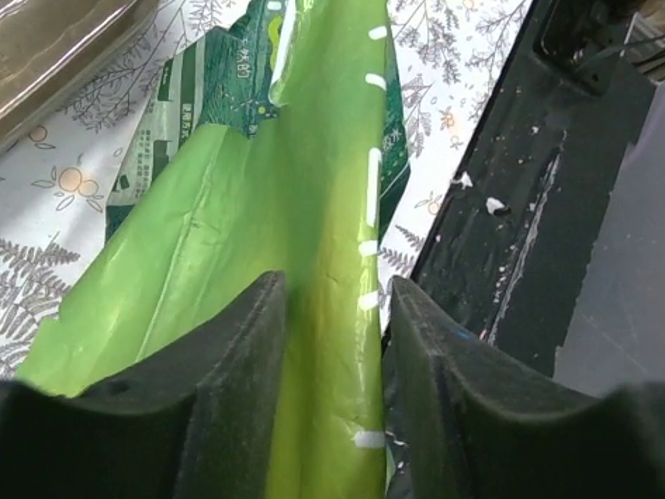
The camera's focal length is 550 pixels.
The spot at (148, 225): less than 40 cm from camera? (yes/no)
Yes.
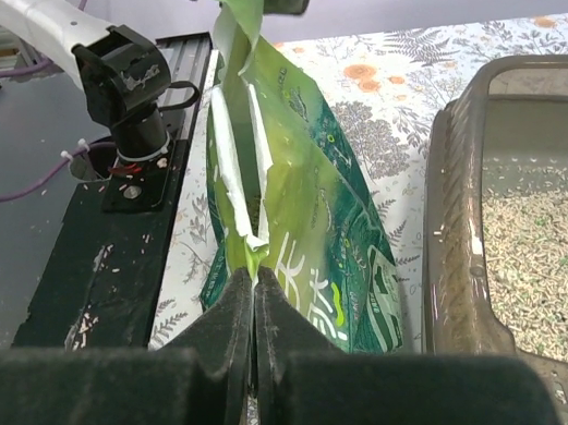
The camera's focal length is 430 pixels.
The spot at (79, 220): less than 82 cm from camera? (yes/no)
Yes.
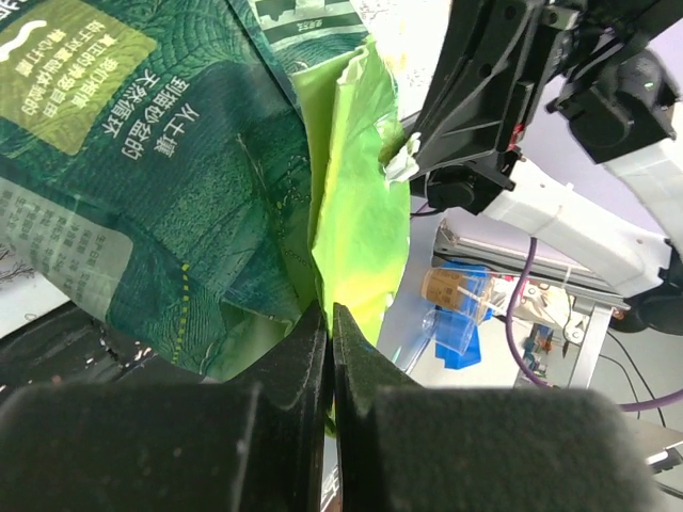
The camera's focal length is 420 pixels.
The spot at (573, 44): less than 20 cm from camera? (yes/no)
No.
